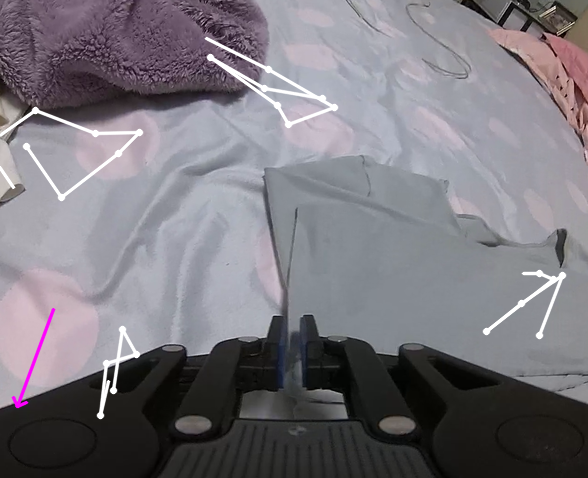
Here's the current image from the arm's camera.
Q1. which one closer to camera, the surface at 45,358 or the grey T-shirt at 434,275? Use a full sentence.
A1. Of the grey T-shirt at 434,275 and the surface at 45,358, the one nearer the lens is the surface at 45,358.

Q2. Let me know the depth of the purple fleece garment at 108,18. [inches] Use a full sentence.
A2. The depth of the purple fleece garment at 108,18 is 7.5 inches.

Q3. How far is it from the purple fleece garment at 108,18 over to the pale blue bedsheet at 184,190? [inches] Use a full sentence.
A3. The Euclidean distance from the purple fleece garment at 108,18 to the pale blue bedsheet at 184,190 measures 5.8 inches.

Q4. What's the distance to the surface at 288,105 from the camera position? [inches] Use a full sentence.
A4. Relative to the camera, the surface at 288,105 sits at a depth of 12.5 inches.

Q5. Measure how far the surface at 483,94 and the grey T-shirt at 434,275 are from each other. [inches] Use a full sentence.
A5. A string stretched from the surface at 483,94 to the grey T-shirt at 434,275 would measure 18.4 inches.

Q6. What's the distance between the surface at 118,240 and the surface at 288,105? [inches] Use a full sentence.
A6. As the crow flies, the surface at 118,240 to the surface at 288,105 is 8.0 inches.

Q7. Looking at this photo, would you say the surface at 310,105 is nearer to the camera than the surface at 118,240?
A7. no

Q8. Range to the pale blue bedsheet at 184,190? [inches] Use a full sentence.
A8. The z-distance from the camera to the pale blue bedsheet at 184,190 is 8.9 inches.

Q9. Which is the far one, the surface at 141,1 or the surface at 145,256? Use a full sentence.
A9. Of the surface at 141,1 and the surface at 145,256, the one with the larger depth is the surface at 141,1.

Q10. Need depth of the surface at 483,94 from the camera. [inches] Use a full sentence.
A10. From the lens, the surface at 483,94 is about 20.6 inches away.

